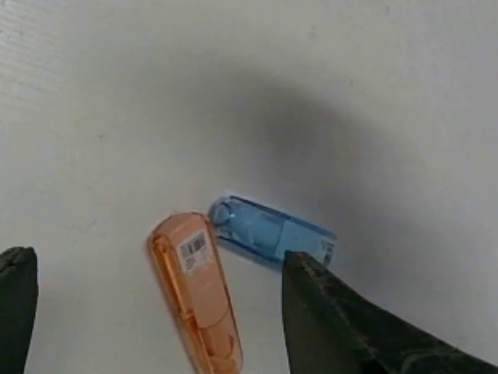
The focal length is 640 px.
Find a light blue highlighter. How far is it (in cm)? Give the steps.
Position in the image: (261, 231)
Endpoints: (260, 260), (279, 212)
Span in pixels = sqrt((279 - 260)**2 + (260 - 212)**2) = 52 px
Real span ~ 2.4 cm
Depth = focal length * real span / span in pixels = 640 * 2.4 / 52 = 29.5 cm
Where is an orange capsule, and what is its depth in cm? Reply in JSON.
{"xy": [182, 244], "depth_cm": 25.9}
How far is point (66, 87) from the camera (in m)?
0.23
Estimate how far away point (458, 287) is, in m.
0.45
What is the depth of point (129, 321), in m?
0.26
